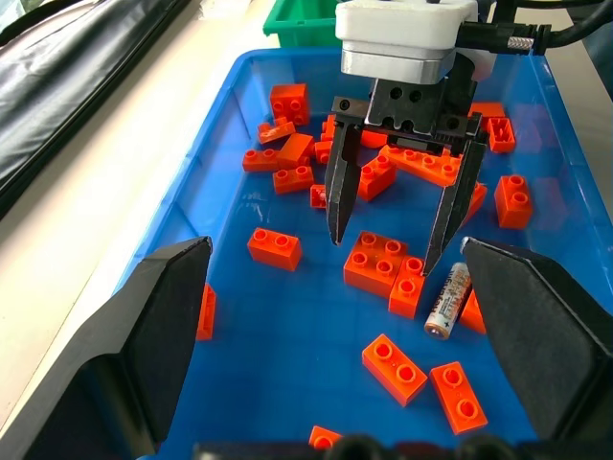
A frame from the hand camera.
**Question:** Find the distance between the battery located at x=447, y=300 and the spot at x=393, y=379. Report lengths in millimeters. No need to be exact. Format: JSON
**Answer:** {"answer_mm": 52}

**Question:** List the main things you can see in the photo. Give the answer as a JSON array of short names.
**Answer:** ["blue bin", "orange toy bricks", "battery", "black gripper fingers", "white and black robot gripper", "green container", "shiny dark material", "light tabletop"]

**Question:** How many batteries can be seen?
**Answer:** Just one

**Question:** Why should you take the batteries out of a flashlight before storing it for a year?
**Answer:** They could leak and damage it.

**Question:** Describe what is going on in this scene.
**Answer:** A gripper with two dark fingers reaches over a blue bin with orange toy bricks scattered inside, and a battery lies among them. Two larger black gripper fingers show at the sides of the view. The bin sits on a light surface, with part of a green container behind it.

